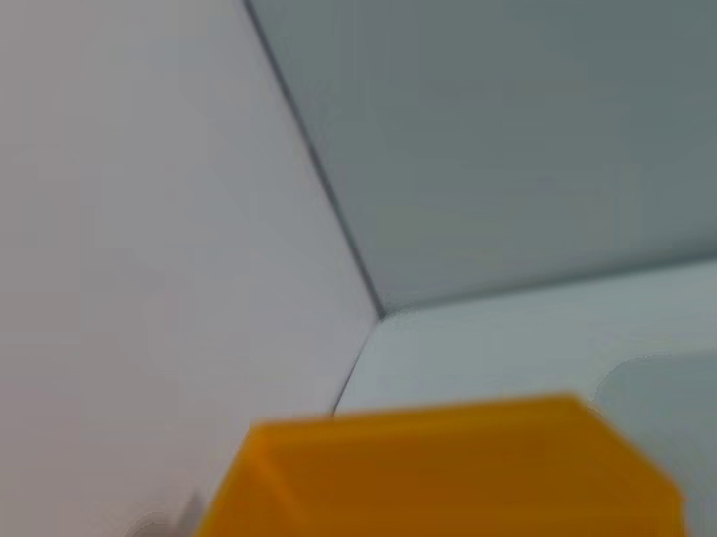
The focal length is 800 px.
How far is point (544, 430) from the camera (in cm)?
37.8
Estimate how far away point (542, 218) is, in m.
0.65
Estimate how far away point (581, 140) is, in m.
0.60
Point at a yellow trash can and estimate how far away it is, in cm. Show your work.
Pixel: (440, 471)
Edge pixels: (230, 469), (659, 469)
Size in the image = 659 − 230 = 429 px
Actual size ≈ 21.9 cm
Distance from the camera = focal length × actual size / size in the image = 800 × 21.9 / 429 = 40.8 cm
